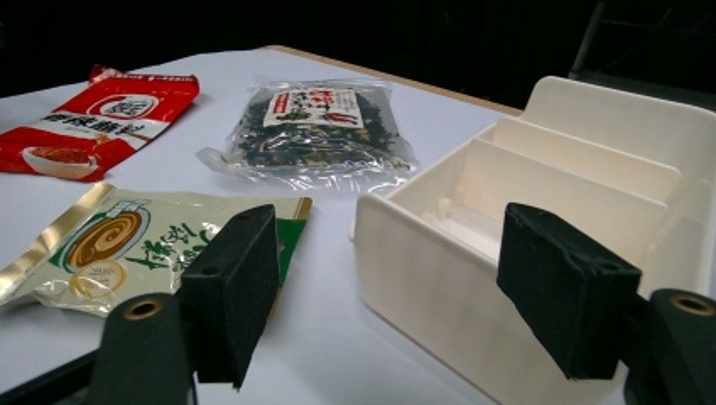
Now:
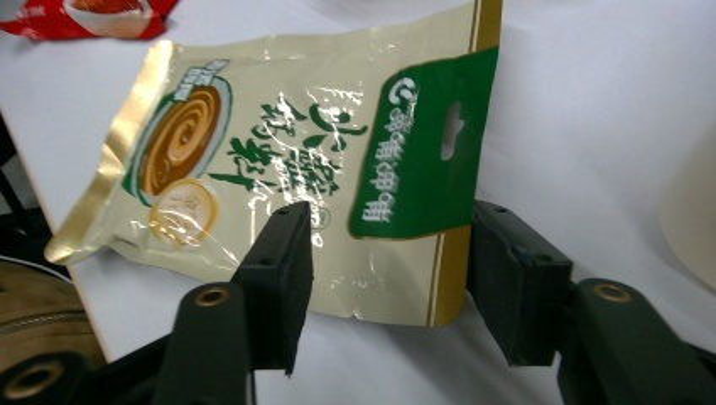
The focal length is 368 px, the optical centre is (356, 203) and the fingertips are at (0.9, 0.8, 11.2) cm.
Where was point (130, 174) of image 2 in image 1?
[59, 254]
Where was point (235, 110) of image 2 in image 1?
[151, 226]
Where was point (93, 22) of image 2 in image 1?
[42, 165]
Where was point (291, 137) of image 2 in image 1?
[185, 244]
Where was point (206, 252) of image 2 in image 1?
[110, 302]
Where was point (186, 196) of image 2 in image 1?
[104, 269]
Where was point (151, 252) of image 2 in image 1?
[60, 305]
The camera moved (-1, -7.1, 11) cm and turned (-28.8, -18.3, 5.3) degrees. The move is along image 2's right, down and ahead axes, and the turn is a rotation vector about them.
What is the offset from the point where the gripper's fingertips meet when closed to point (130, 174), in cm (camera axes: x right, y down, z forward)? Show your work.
Match in image 1: (59, 254)
Lens distortion: small
With the camera's turn undone = (59, 254) rotated by (28.8, 18.3, -5.3) degrees = (208, 88)
Shift in y = 88 - 174 = -86 px
Pixels from centre = 88 - 203 = -115 px
Depth = (focal length * move down - pixels from centre * move ahead) / shift = (368 * (-7.1) - (-115) * 11) / (-86) = (-2612.8 - (-1265)) / (-86) = -1347.8 / (-86) = 15.7 cm
Right of the camera = (x - centre x) * depth / focal length = (130 - 356) * 15.7 / 368 = -9.6 cm
Down from the camera = (y - centre y) * depth / focal length = (174 - 203) * 15.7 / 368 = -1.2 cm
Offset = (right, down, depth) - fingertips = (-9.6, -1.2, 15.7) - (0.9, 0.8, 11.2) = (-10.5, -2.0, 4.5) cm
Between the fingers? no
